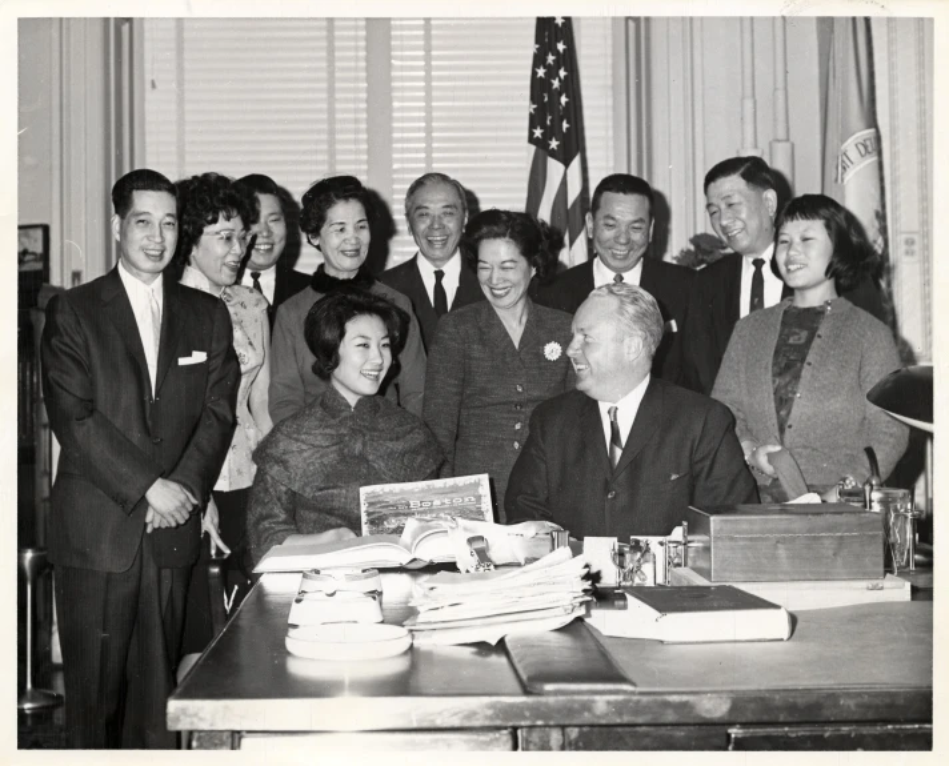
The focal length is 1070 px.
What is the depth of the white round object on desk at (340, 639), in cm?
182.6
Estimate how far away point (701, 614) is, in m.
1.875
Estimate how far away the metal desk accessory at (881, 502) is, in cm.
248.6
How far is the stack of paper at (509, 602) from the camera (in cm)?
193.9
